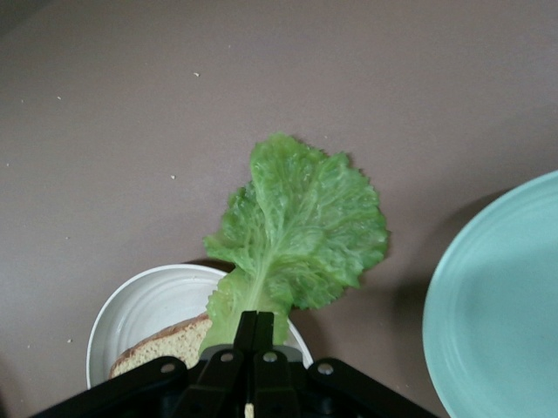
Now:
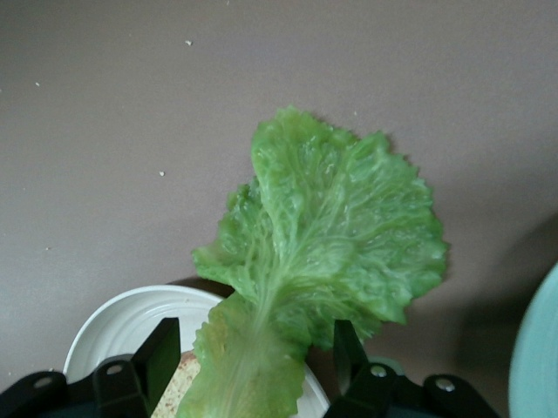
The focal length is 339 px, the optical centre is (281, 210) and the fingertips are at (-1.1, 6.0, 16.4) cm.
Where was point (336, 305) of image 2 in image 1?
[311, 276]
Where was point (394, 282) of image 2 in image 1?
[351, 258]
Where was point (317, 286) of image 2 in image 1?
[297, 262]
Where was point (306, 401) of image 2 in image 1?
[290, 344]
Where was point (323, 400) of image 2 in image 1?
[302, 344]
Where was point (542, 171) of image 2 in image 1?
[449, 182]
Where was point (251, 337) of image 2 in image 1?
[250, 299]
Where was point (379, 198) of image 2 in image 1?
[342, 199]
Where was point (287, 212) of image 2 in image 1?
[276, 208]
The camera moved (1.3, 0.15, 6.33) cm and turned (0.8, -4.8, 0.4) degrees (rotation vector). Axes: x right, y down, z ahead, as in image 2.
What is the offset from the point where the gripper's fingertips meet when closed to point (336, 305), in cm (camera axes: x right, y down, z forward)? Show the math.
Match in image 1: (311, 276)
Lens distortion: small
Without the rotation = (311, 276) rotated by (-0.8, 4.8, -0.4) degrees = (341, 281)
Disparity in y = 281 − 305 = -24 px
Pixels from centre = 281 − 210 = 71 px
Depth = (focal length × move down − pixels from centre × move ahead) ÷ disparity = (339 × 0.15 − 71 × 6.33) ÷ (-24) = (50.85 − 449.43) ÷ (-24) = -398.58 ÷ (-24) = 16.6 cm
Right of the camera = (x − centre x) × depth ÷ focal length = (336 − 281) × 16.6 ÷ 339 = 2.7 cm
Down from the camera = (y − centre y) × depth ÷ focal length = (305 − 210) × 16.6 ÷ 339 = 4.7 cm
From the fingertips = (right, down, depth) − fingertips = (2.7, 4.7, 16.6) − (-1.1, 6.0, 16.4) = (3.8, -1.3, 0.2) cm
Between the fingers? maybe
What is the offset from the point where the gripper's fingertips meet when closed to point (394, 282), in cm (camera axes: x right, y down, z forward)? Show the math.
Match in image 1: (351, 258)
Lens distortion: small
Without the rotation = (351, 258) rotated by (-0.8, 4.8, -0.4) degrees = (382, 263)
Disparity in y = 263 − 282 = -19 px
Pixels from centre = 263 − 210 = 53 px
Depth = (focal length × move down − pixels from centre × move ahead) ÷ disparity = (339 × 0.15 − 53 × 6.33) ÷ (-19) = (50.85 − 335.49) ÷ (-19) = -284.64 ÷ (-19) = 15.0 cm
Right of the camera = (x − centre x) × depth ÷ focal length = (394 − 281) × 15.0 ÷ 339 = 5.0 cm
Down from the camera = (y − centre y) × depth ÷ focal length = (282 − 210) × 15.0 ÷ 339 = 3.2 cm
From the fingertips = (right, down, depth) − fingertips = (5.0, 3.2, 15.0) − (-1.1, 6.0, 16.4) = (6.1, -2.8, -1.4) cm
Between the fingers? no
